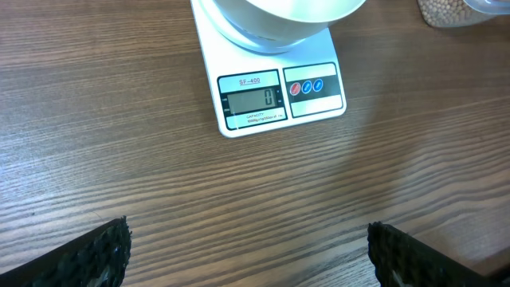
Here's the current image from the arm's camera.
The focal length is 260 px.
gripper move toward the white scale seen at 276,91 - right by 2.3cm, up by 0.1cm, forward by 20.1cm
